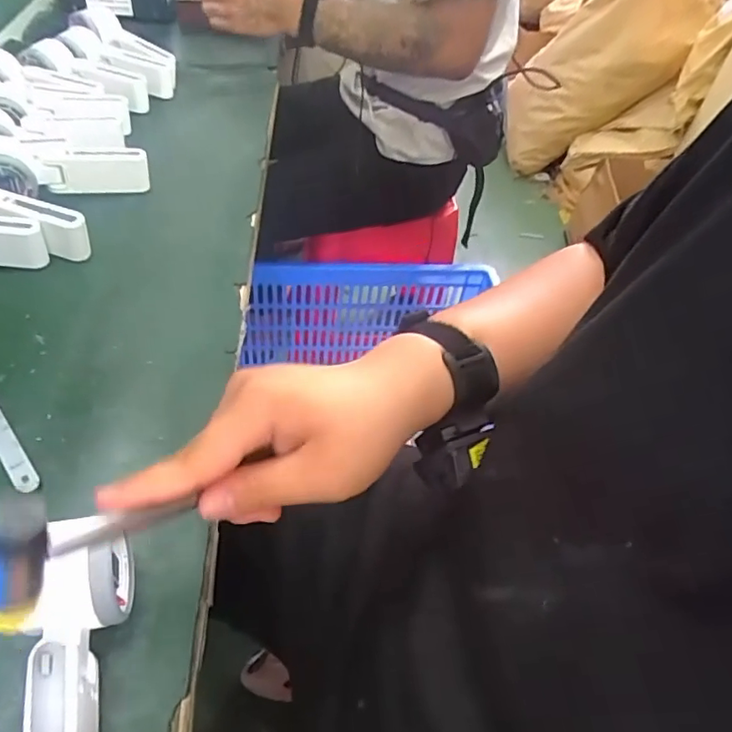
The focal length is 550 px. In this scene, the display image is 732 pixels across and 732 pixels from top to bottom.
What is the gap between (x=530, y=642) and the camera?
0.815ft

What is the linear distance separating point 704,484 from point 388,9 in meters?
0.79

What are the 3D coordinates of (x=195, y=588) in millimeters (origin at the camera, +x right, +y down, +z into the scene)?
(-104, 134, 310)

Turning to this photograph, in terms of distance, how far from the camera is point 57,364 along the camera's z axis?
0.41 m

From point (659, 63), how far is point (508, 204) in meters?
0.63

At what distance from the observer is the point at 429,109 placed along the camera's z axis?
0.98m

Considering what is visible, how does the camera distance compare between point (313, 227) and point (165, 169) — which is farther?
point (313, 227)

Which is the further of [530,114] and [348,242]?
[530,114]

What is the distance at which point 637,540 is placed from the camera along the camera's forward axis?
22.7 centimetres

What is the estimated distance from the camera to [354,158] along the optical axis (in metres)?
0.99

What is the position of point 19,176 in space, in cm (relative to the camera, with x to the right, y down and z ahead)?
(-34.2, -18.4, 51.8)

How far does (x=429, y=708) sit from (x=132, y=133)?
0.69 metres

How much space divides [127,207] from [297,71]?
0.87 metres

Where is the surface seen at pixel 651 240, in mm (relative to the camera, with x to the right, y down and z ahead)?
(139, -61, 302)

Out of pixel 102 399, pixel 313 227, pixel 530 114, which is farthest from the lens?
pixel 530 114

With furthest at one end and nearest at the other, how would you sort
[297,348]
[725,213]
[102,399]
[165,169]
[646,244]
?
[297,348] > [165,169] > [102,399] > [646,244] > [725,213]

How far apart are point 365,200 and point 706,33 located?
1.38 meters

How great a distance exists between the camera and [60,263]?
19.62 inches

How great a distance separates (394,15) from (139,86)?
1.165 ft

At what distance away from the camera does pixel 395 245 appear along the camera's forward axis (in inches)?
47.22

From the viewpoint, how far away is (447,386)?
0.32 m

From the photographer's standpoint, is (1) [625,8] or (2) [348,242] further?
(1) [625,8]

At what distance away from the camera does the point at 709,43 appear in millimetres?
1772
